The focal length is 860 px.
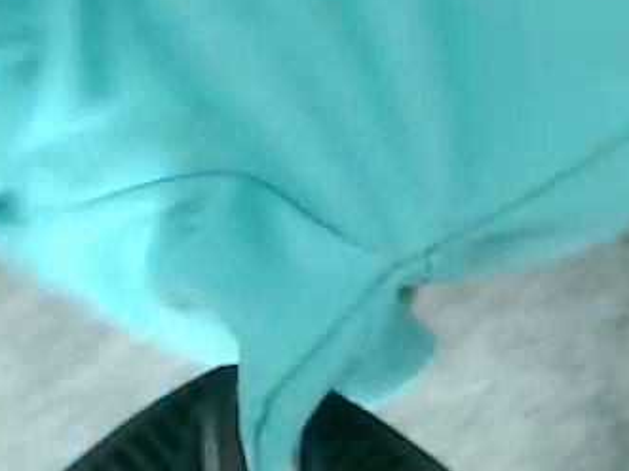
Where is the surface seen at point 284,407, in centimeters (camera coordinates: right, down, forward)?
(-0.4, 2.5, 12.4)

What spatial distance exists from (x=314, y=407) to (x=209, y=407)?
0.016 metres

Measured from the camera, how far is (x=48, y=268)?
0.584 feet

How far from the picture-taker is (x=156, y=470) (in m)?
0.108

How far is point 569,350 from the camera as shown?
8.44 inches

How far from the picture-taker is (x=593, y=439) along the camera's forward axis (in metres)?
0.223

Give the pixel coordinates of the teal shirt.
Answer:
(333, 75)

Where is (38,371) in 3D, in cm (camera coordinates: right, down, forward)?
(-6.9, 3.4, 21.6)

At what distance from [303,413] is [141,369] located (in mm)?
100

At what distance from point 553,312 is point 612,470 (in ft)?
0.164

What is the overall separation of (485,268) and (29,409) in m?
0.121

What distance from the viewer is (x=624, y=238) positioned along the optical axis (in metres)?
0.203

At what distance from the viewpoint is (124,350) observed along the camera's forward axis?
0.213 meters

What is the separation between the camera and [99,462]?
0.107m

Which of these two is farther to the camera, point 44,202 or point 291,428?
point 44,202

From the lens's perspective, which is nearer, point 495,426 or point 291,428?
point 291,428

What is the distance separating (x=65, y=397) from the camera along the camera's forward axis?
219 millimetres
